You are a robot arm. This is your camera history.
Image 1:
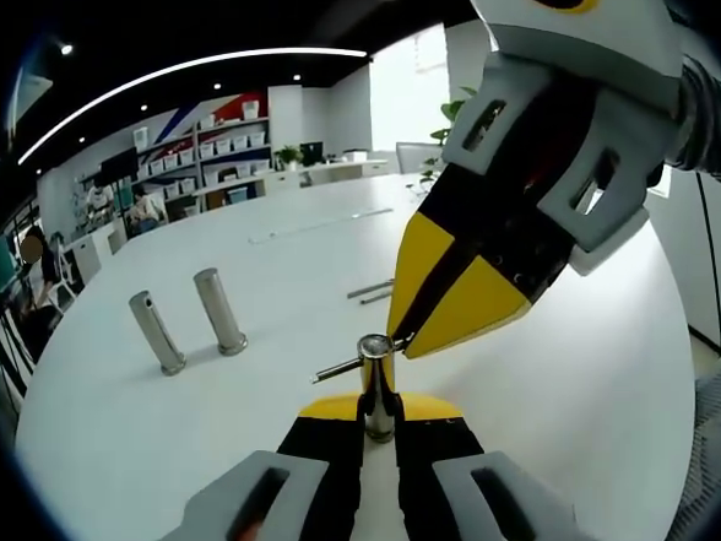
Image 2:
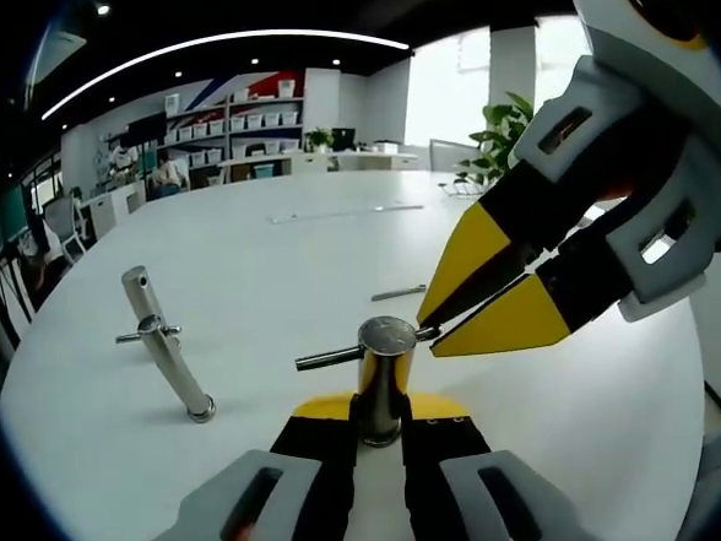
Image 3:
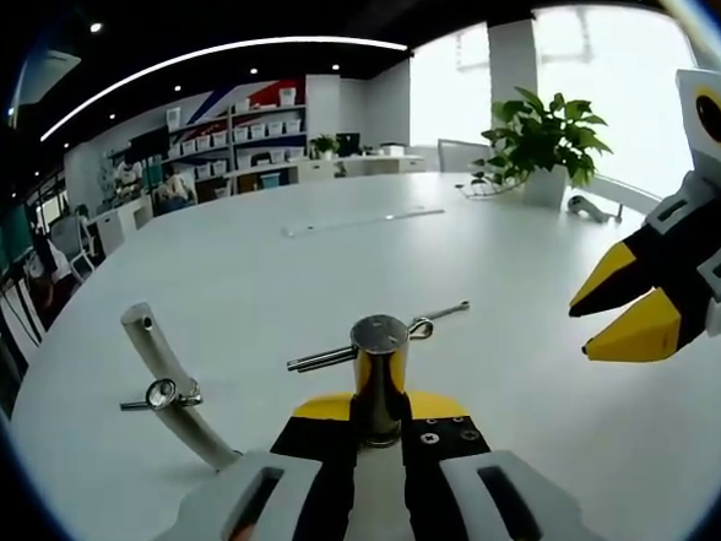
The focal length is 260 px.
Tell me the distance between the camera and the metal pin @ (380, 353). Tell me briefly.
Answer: The metal pin @ (380, 353) sits about 79 millimeters away.
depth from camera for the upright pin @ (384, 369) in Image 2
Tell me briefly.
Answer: It's roughly 82 millimeters from the lens.
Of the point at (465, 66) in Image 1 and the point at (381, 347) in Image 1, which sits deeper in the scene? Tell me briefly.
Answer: The point at (465, 66) in Image 1 is further.
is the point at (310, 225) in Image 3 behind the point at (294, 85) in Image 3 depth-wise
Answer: no
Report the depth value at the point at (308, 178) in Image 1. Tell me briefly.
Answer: I'd say 4255 millimeters.
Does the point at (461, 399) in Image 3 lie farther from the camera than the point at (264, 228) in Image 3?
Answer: no
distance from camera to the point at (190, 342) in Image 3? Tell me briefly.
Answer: 169 millimeters or so.
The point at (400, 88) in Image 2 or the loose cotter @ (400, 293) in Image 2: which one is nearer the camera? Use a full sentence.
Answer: The loose cotter @ (400, 293) in Image 2 is closer to the camera.
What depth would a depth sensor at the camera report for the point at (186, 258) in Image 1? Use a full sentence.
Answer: The camera is 392 millimeters from the point at (186, 258) in Image 1.
